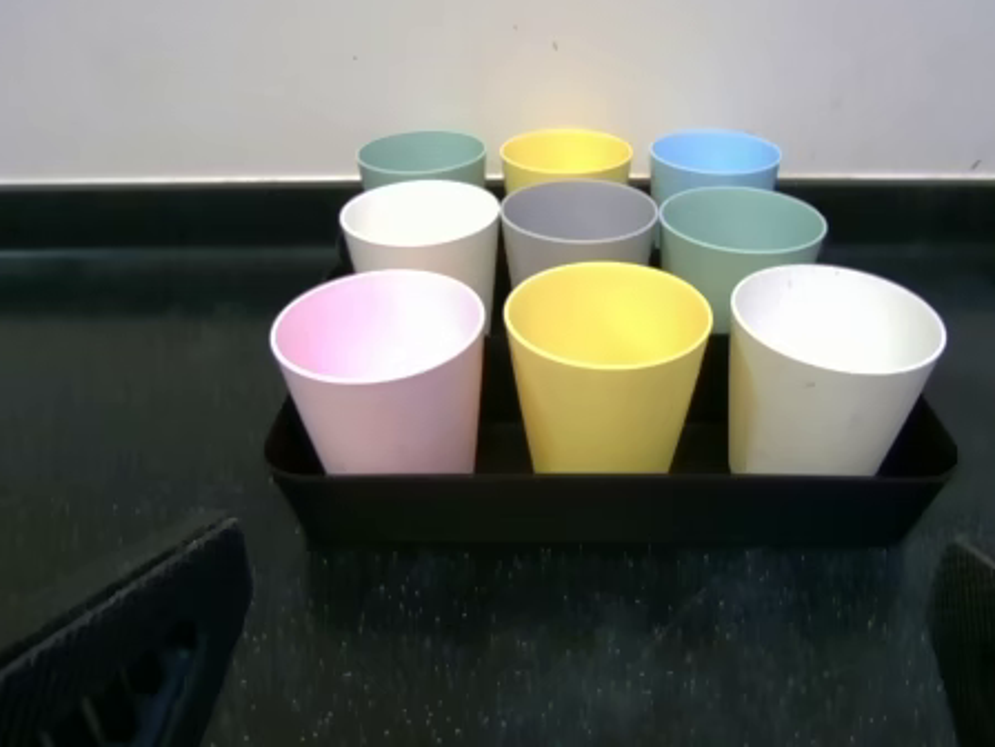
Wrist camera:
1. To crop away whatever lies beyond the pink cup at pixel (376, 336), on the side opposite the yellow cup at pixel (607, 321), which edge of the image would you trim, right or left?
left
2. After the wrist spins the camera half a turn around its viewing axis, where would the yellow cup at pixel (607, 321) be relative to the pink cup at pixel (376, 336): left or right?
left
